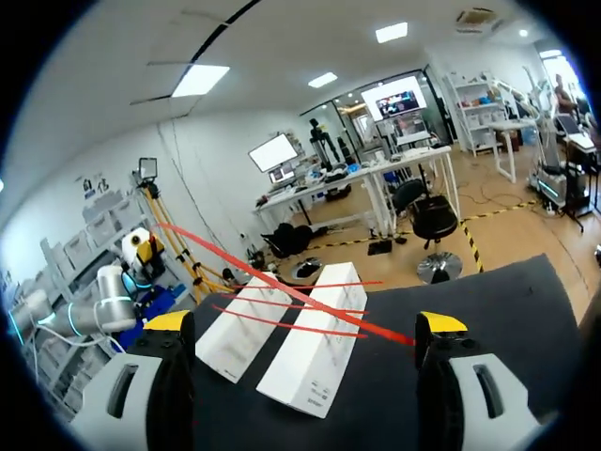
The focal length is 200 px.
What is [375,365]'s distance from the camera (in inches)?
10.31

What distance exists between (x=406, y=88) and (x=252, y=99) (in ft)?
9.919

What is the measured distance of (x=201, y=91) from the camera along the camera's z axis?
196.7cm

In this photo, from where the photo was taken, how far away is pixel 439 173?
9.226 ft

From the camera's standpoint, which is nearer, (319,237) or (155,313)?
(155,313)

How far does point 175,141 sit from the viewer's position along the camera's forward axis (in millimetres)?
2248

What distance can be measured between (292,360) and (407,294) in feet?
0.882

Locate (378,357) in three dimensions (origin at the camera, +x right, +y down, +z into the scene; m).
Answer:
(0.126, 0.219, 0.272)

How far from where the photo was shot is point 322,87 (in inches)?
159.58

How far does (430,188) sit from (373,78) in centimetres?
404.0

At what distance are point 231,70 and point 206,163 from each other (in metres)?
1.476

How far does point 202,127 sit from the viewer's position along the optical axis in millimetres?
2678

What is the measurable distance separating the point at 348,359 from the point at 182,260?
1.832 m

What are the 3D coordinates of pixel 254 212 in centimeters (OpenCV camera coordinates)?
(-61.8, -21.2, 236.9)

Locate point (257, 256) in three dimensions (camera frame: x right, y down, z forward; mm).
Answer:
(-712, 386, 2888)

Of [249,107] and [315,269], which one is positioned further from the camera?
[249,107]

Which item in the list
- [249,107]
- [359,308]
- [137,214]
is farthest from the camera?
[249,107]

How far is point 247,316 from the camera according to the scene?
1.187ft

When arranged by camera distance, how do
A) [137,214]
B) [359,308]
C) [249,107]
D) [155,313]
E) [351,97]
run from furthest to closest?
1. [351,97]
2. [249,107]
3. [137,214]
4. [155,313]
5. [359,308]

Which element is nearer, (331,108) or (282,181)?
(282,181)

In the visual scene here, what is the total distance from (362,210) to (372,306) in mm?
2676

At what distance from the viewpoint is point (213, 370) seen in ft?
1.238

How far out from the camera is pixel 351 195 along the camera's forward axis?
12.212ft
